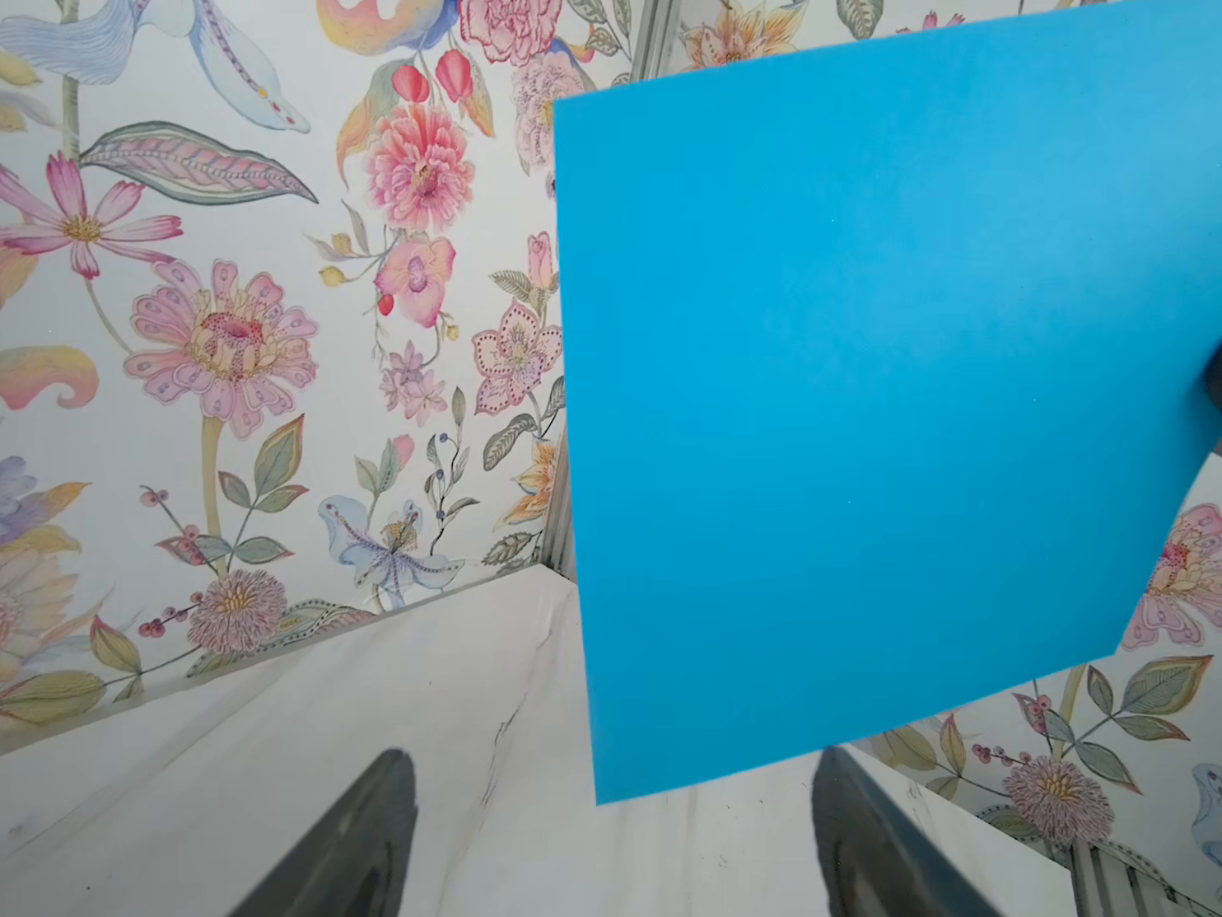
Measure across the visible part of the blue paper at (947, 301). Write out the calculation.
True span: about 19.4 cm
Endpoints: (908, 36), (1004, 688)
Apparent span = sqrt((1004 - 908)^2 + (688 - 36)^2) = 659 px
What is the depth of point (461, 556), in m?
0.81
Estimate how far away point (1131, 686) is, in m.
0.55
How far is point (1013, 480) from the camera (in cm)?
16.4
